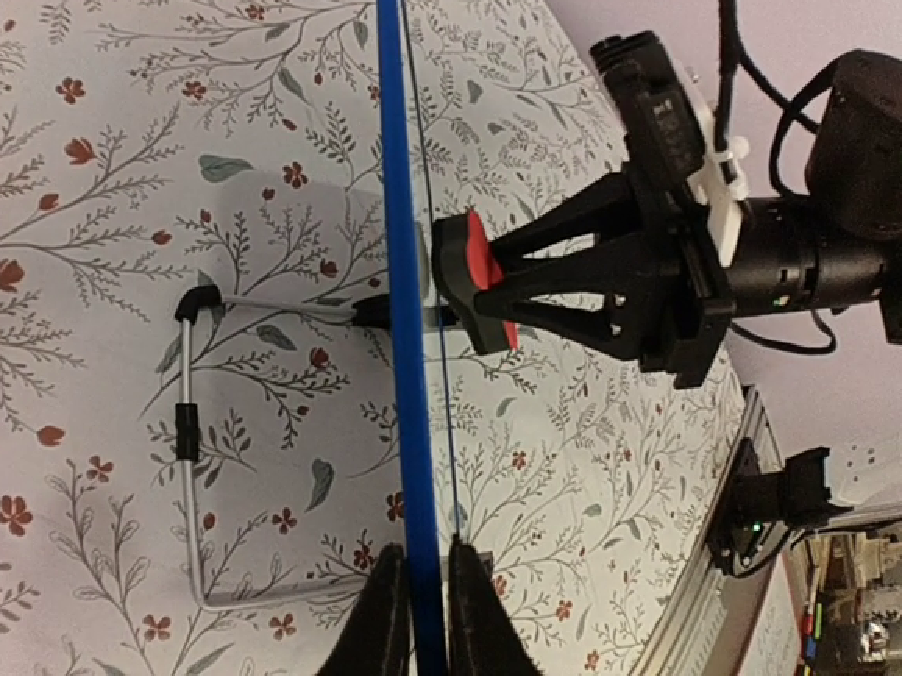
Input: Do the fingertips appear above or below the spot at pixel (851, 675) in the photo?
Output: In the photo, the fingertips are above the spot at pixel (851, 675).
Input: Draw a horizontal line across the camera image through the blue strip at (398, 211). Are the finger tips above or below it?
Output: In the camera image, the finger tips are below the blue strip at (398, 211).
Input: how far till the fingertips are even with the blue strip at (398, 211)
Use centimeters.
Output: Estimated 3.9 centimeters.
